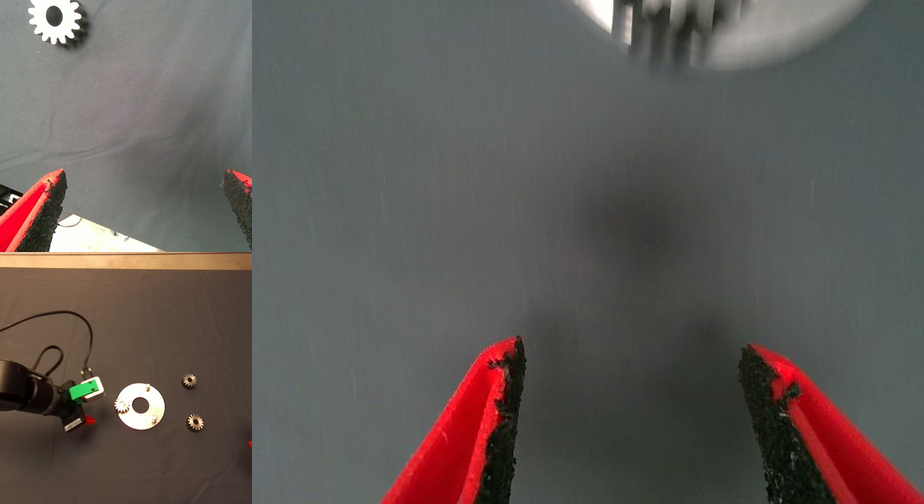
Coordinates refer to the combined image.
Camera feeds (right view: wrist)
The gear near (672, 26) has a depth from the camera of 5.3 in.
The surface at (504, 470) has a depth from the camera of 2.8 in.
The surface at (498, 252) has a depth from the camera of 5.4 in.
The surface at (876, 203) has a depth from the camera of 5.8 in.
